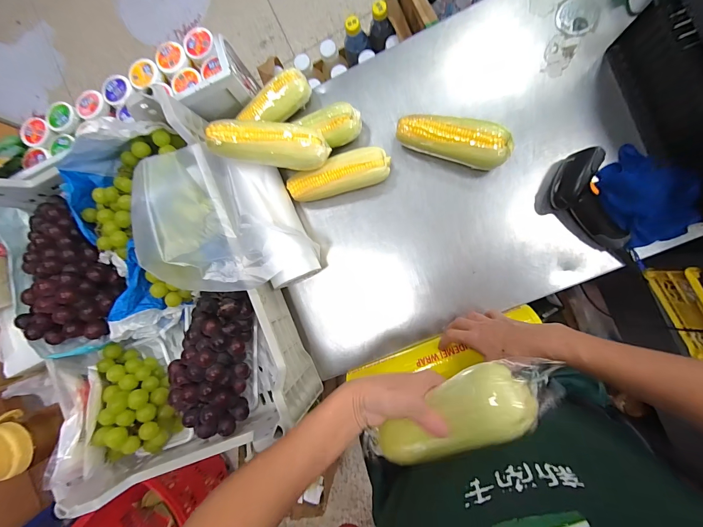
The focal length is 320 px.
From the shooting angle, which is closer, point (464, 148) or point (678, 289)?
point (464, 148)

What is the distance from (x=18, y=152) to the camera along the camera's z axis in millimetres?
597

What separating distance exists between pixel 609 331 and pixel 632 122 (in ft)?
2.225

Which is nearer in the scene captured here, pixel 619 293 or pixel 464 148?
pixel 464 148

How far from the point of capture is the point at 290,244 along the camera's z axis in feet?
1.656

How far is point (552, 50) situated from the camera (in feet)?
1.743

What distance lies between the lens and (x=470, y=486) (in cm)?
22.7

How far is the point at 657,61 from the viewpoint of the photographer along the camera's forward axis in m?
0.452

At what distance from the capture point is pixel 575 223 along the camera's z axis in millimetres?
510

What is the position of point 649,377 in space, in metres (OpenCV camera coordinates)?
(0.280, 0.107, 0.304)

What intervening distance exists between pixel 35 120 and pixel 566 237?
95.1cm

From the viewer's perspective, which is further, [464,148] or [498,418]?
[464,148]

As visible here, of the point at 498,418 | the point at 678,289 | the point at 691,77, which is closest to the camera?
the point at 498,418

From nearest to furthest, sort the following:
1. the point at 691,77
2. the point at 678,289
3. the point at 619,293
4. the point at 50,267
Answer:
the point at 691,77 < the point at 50,267 < the point at 678,289 < the point at 619,293

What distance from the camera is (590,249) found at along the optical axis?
514 mm

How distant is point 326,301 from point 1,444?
1.711ft

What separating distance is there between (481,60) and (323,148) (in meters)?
0.313

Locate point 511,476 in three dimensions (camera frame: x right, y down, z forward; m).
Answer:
(0.107, 0.144, 0.218)

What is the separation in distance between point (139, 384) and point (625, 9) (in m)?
0.985

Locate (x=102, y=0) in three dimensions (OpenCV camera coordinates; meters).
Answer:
(-1.264, -1.338, 1.641)

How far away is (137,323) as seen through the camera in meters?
0.515

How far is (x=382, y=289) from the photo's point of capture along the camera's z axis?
0.582 m

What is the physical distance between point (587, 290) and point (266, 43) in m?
1.617
